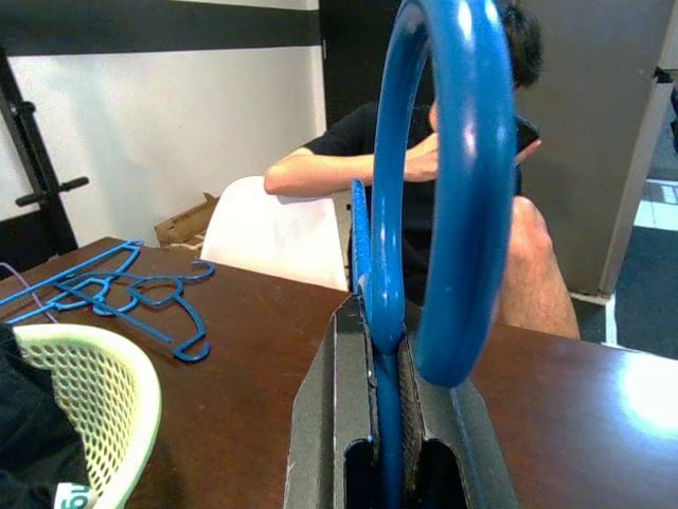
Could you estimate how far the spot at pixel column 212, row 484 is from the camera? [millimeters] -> ~356 millimeters
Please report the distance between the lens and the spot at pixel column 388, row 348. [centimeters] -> ~8.3 centimeters
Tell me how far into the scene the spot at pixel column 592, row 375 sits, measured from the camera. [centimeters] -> ~43.9 centimeters
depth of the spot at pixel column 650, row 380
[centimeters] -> ~43.1 centimeters
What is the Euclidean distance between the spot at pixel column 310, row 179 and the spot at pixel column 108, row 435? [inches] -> ~20.9 inches
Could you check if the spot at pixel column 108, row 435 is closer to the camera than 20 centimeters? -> no
